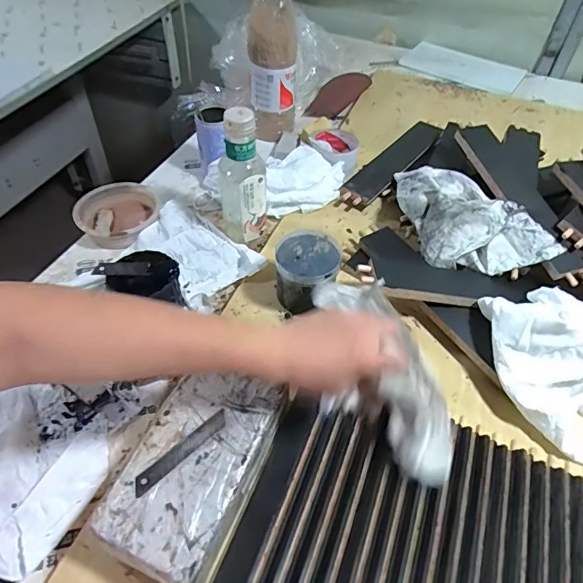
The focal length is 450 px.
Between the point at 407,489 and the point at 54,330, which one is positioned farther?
the point at 407,489

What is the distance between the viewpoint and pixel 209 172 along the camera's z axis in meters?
0.758

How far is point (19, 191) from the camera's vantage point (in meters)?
1.428

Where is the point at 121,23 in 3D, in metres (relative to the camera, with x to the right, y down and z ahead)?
(-0.518, -0.819, 1.372)

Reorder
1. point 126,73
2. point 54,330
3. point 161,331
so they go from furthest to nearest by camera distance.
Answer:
point 126,73 > point 161,331 > point 54,330

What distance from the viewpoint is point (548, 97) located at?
43.10 inches

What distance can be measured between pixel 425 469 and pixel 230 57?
812 mm

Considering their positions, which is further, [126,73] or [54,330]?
[126,73]

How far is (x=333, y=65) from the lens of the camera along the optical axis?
1.050 meters

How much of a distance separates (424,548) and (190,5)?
4.784 ft

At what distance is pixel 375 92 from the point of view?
3.377ft

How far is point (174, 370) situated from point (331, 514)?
0.634 feet

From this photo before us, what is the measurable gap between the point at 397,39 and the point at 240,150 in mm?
896

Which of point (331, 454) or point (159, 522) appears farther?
point (331, 454)

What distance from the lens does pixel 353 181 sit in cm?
77.5

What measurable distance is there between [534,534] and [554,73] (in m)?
1.197

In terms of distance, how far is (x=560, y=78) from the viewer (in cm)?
117.3

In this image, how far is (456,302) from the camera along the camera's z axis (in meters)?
0.579

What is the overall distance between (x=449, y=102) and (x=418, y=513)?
2.988 feet

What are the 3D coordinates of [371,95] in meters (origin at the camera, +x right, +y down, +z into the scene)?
(0.181, -0.443, 1.019)

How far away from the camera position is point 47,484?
45.2 centimetres

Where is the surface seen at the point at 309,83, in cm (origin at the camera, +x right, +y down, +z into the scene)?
(4.0, -46.0, 99.6)

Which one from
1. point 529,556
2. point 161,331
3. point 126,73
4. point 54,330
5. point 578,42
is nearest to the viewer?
point 54,330
